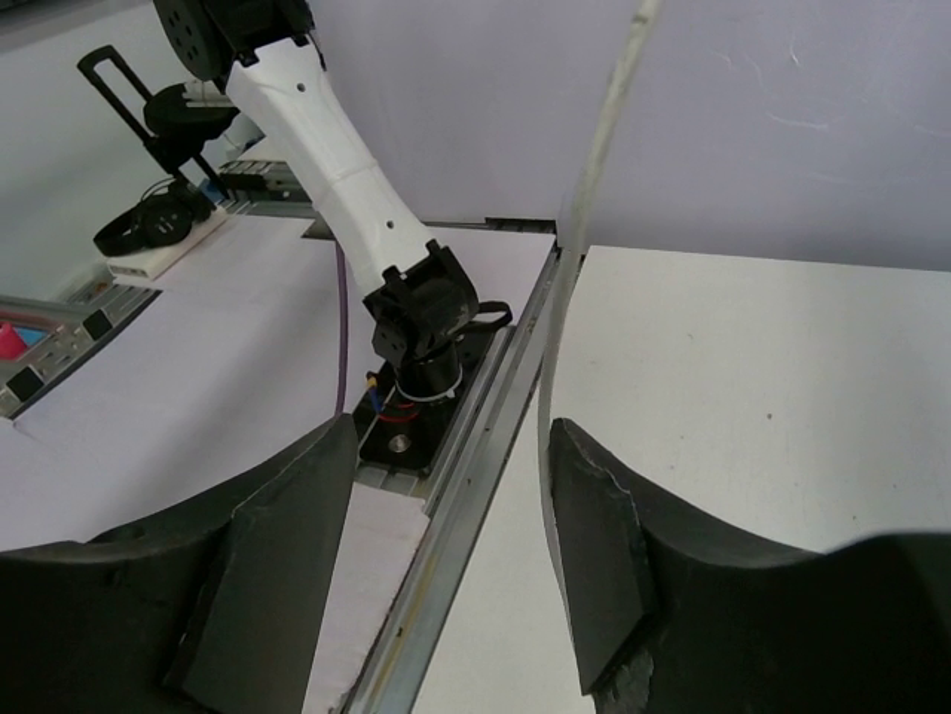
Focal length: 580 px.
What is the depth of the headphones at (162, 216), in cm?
81.8
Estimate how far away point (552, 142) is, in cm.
69.8
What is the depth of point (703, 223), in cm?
70.5
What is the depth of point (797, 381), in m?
0.53
